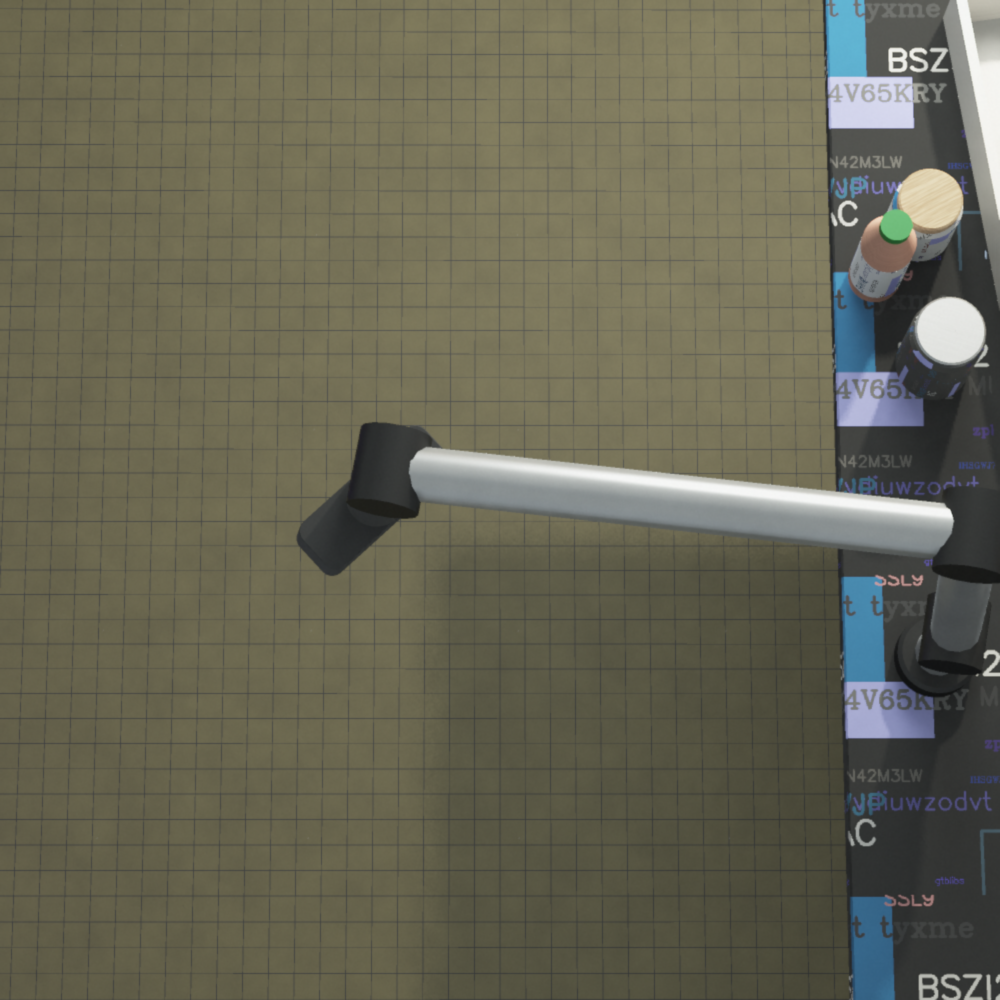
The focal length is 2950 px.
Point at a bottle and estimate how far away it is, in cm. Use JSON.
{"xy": [882, 256], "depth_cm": 277.6}
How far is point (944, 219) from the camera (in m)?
2.81
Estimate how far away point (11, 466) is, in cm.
374.6
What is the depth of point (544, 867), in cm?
363.5
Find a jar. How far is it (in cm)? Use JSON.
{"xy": [940, 348], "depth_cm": 275.8}
